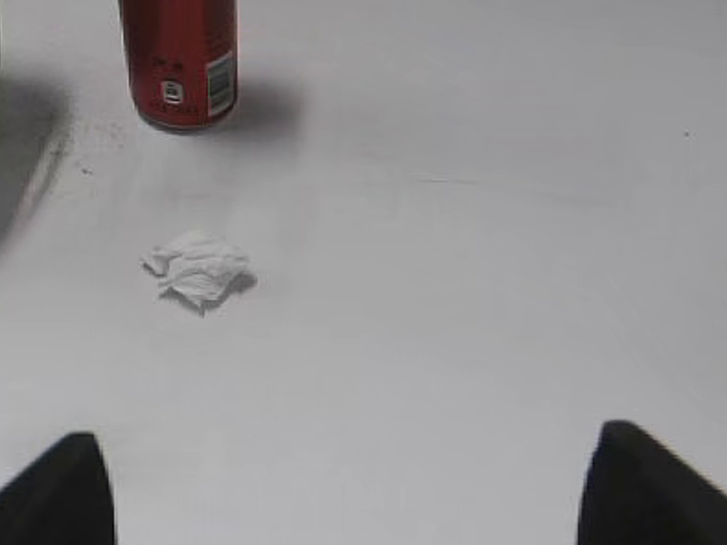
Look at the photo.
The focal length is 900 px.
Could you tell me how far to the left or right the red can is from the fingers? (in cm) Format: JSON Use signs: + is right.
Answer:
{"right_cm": -7.6}
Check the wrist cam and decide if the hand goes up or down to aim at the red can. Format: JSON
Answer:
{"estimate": "up"}
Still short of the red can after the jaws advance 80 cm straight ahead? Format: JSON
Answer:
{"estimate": false}
